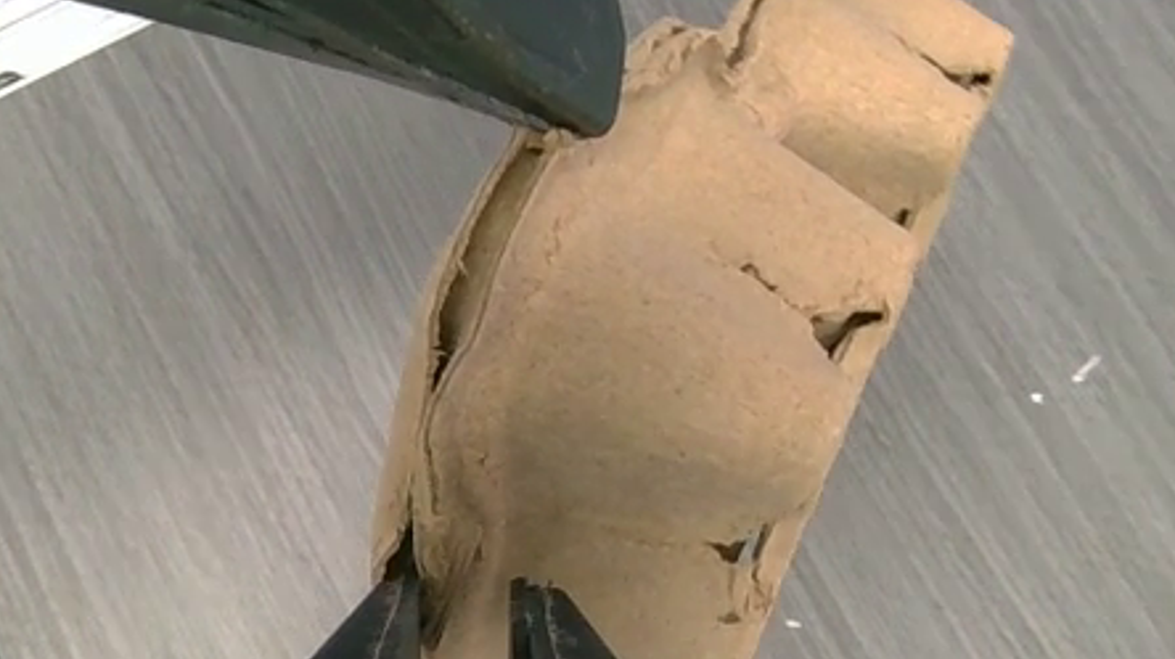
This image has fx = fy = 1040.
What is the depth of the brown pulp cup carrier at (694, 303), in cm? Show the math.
True span ≈ 6.6 cm
Endpoints: (471, 207), (865, 377)
Apparent span = sqrt((865 - 471)^2 + (377 - 207)^2) = 429 px
Depth = focal length * true span / apparent span = 1040 * 6.6 / 429 = 16.0 cm
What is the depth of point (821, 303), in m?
0.158
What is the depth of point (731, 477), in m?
0.152
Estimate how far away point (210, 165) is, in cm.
33.5
